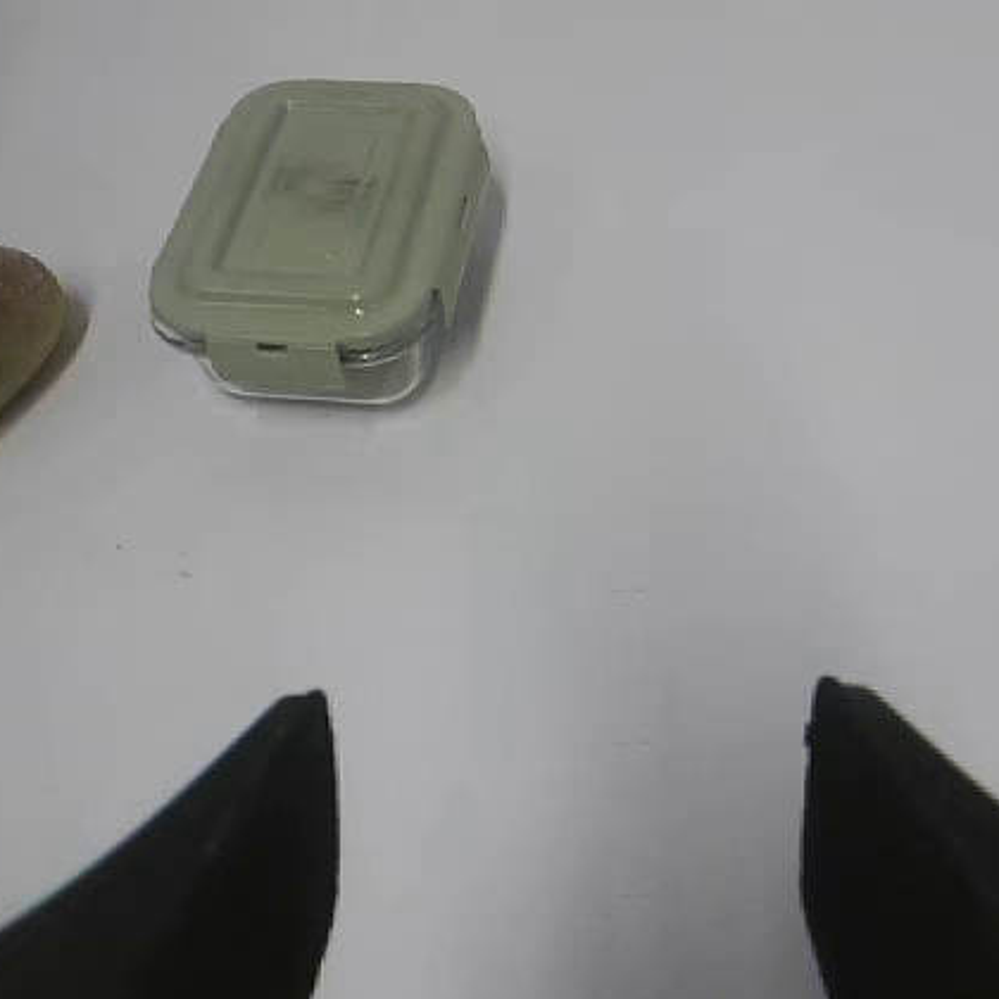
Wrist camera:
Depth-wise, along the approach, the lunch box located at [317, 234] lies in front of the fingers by 33 cm.
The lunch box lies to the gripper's left.
